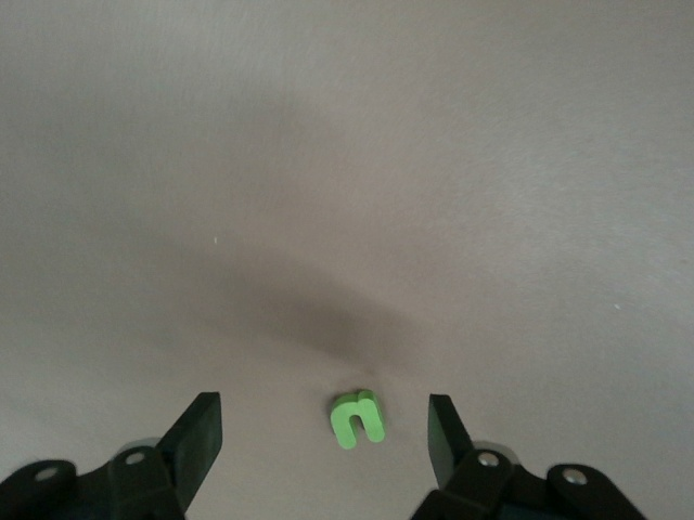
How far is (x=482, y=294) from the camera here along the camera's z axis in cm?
18.6

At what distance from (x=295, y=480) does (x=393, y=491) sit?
5.0 cm

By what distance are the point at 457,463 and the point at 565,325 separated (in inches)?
4.01

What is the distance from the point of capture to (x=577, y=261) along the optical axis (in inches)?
7.08

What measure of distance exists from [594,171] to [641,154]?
19 mm

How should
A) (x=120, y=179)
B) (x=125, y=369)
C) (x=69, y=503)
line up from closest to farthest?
1. (x=69, y=503)
2. (x=120, y=179)
3. (x=125, y=369)

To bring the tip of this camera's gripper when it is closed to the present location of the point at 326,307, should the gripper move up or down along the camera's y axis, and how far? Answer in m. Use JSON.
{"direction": "up", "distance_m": 0.043}

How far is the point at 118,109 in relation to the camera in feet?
0.579

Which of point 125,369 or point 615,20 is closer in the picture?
point 615,20

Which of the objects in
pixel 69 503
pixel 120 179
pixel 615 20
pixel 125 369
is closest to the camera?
pixel 69 503

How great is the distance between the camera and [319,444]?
208mm

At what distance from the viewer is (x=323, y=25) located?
164mm

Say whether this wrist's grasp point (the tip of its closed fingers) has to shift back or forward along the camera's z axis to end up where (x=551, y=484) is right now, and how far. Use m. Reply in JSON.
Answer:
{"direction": "back", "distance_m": 0.065}

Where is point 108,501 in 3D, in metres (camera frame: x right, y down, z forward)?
(-0.058, 0.057, 0.100)

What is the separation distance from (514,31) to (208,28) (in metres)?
0.120

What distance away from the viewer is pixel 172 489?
0.090m

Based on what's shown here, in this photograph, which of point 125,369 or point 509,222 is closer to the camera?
point 509,222

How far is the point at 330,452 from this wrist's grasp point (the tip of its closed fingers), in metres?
0.055

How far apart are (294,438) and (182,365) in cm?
6.5

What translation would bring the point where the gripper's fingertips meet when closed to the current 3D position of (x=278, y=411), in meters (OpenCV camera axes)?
(-0.025, 0.009, 0.041)

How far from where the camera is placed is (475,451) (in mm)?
113

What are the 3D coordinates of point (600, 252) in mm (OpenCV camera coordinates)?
(107, -5, 178)

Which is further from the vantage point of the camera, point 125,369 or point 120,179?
point 125,369

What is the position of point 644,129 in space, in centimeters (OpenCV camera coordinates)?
(11.7, -5.4, 16.6)

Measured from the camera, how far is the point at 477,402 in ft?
0.649

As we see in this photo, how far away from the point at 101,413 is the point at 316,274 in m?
0.134

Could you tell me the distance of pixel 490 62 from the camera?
0.164m
